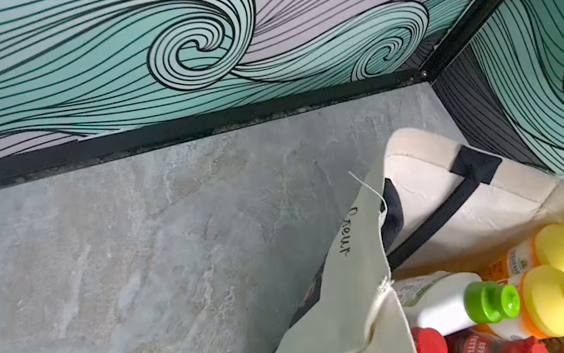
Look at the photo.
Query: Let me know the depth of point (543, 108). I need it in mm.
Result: Estimated at 605 mm.
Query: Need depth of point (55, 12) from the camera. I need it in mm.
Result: Roughly 345 mm.
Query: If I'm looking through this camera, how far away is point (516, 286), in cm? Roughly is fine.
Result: 31 cm from the camera.
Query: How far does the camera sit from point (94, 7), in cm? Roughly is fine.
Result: Approximately 36 cm.
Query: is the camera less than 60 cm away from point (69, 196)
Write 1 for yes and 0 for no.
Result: 1
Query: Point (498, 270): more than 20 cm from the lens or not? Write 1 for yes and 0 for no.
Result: 1
